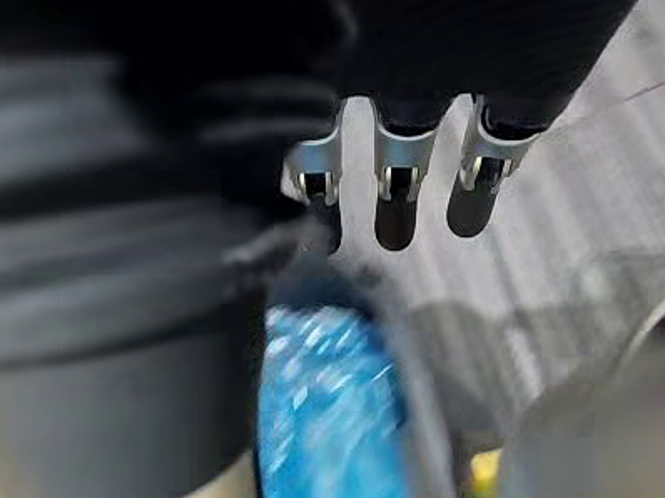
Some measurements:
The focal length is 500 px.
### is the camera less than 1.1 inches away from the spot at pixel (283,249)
no

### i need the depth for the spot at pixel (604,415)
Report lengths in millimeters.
It's about 147 millimeters away.

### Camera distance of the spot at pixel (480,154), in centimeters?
Maybe 13.6 centimeters.

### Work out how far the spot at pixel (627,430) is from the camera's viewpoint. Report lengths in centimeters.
Close to 13.8 centimeters.

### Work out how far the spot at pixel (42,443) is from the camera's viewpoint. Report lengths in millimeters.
Roughly 54 millimeters.

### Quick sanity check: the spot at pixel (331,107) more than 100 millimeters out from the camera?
no

